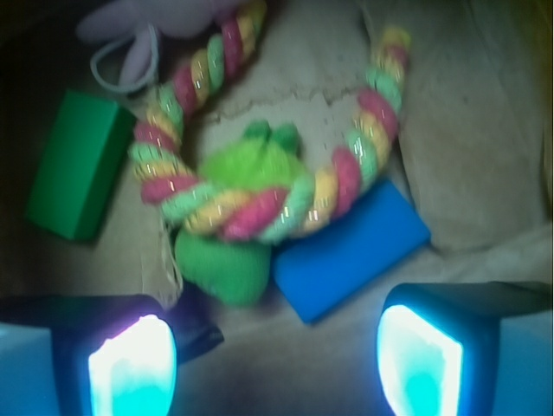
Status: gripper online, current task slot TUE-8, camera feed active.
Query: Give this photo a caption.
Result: A twisted multicolored rope lies among toys and blocks, seen from between two glowing gripper fingers.
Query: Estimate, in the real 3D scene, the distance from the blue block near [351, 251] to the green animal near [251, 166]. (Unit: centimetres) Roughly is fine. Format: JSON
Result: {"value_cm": 5}
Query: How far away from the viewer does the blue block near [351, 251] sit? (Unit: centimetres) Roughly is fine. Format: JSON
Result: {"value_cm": 11}
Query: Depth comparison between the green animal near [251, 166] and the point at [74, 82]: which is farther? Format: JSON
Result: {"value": "point at [74, 82]"}
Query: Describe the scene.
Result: A thick twisted rope in pink, green and yellow curves across a brownish surface, over a green plush toy. A green block and a blue block lie nearby, with part of a pale purple object at the top. Two brightly lit gripper fingers show at the bottom corners.
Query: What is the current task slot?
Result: The current task slot is TUE-8.
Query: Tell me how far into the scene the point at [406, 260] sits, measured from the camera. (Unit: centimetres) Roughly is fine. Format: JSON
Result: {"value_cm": 12}
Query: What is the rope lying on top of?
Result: The rope is lying across the green plush toy.
